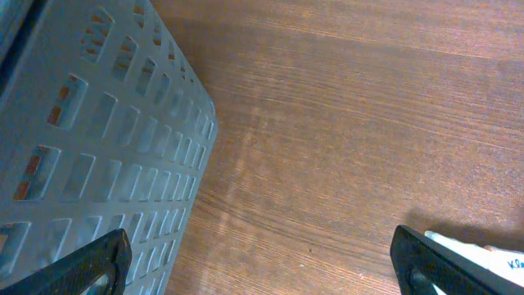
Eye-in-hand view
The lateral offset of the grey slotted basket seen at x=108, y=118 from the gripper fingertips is 3.6 inches left.
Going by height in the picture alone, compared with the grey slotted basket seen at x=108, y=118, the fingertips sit lower.
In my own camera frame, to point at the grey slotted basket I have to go up.
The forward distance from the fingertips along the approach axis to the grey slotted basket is 3.1 inches.
